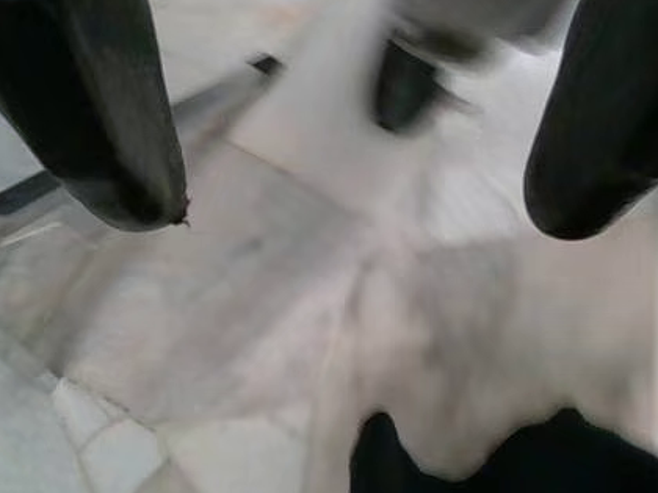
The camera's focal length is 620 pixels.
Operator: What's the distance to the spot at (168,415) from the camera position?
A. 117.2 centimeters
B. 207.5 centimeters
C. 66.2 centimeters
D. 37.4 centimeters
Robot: C. 66.2 centimeters
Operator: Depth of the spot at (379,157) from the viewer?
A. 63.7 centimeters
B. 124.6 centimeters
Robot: A. 63.7 centimeters
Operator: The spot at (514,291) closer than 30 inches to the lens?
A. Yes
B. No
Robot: A. Yes
